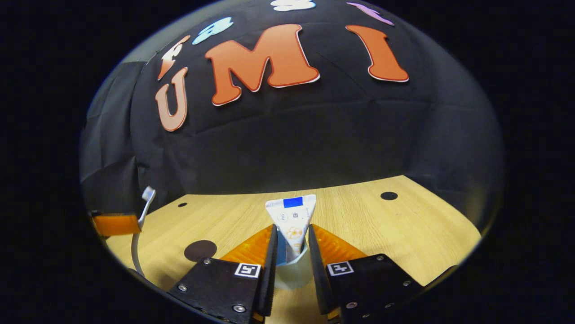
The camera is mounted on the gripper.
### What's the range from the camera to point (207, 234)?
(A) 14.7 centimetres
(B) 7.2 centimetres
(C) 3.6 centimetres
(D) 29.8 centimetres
(D)

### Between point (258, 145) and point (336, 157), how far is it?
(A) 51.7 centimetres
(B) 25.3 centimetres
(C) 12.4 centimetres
(B)

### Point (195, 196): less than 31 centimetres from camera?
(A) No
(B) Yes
(A)

